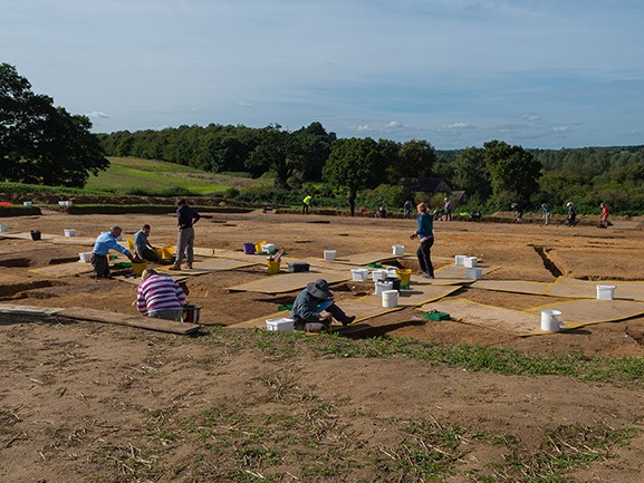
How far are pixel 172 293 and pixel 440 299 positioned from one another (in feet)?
14.9

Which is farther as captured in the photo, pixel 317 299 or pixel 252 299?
pixel 252 299

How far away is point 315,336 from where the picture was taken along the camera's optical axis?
26.8ft

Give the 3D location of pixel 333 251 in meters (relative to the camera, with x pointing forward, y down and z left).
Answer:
(17.10, 0.25, -0.28)

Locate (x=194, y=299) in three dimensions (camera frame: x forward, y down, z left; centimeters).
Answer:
(1248, 104, 226)

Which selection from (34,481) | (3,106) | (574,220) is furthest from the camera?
(3,106)

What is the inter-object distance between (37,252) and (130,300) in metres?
7.12

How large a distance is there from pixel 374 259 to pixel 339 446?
41.2 feet

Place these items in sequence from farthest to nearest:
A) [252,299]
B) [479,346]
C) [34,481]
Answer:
1. [252,299]
2. [479,346]
3. [34,481]

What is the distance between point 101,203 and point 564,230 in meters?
24.6

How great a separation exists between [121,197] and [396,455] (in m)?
38.5

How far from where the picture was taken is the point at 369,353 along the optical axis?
722 centimetres

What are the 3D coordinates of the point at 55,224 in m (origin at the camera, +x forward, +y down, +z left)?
(26.94, -0.62, 10.07)

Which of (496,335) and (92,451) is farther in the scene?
(496,335)

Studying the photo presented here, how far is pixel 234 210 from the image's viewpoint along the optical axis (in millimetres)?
40629

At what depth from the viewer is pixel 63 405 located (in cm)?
575

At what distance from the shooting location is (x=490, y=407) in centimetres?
529

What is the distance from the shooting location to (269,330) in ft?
28.5

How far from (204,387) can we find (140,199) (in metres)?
37.0

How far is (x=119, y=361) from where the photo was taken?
7.07 meters

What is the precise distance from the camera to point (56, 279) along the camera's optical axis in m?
14.2

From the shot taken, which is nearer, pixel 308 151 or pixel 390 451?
pixel 390 451

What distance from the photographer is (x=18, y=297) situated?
12.6 metres
